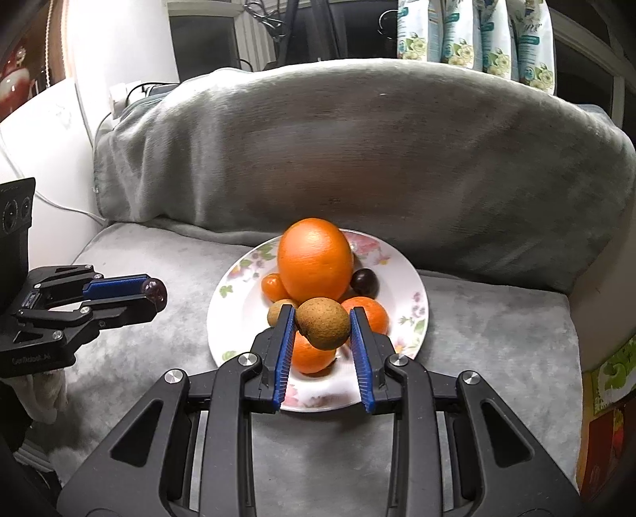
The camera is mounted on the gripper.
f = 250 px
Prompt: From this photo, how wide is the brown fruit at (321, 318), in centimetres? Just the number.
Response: 2.7

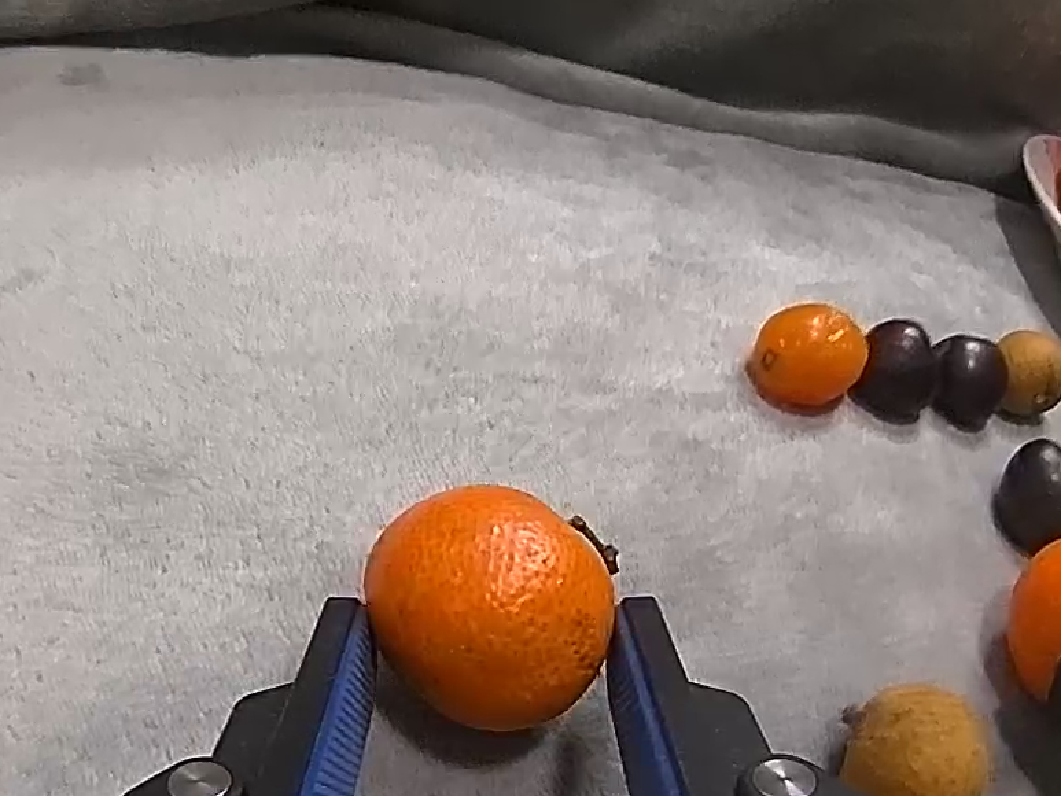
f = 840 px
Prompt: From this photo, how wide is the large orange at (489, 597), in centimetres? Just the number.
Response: 3.5

